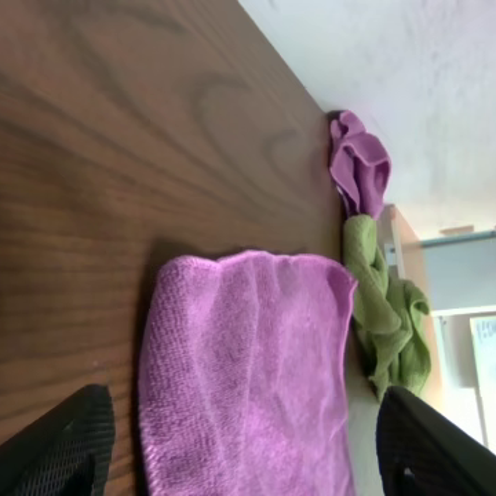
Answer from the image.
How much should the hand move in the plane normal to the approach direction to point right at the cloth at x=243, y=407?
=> right by 0.001 m, then down by 0.084 m
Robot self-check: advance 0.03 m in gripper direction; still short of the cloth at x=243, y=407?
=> yep
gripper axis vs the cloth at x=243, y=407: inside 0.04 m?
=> nope
